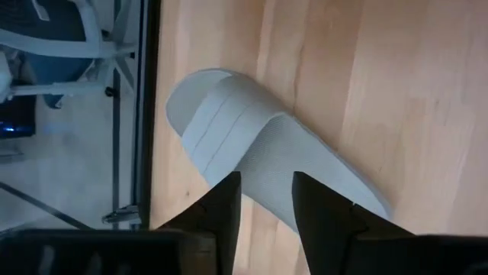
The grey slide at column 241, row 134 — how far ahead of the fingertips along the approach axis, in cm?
11.0 centimetres.

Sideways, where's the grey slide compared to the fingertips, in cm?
Left 1.5 centimetres.

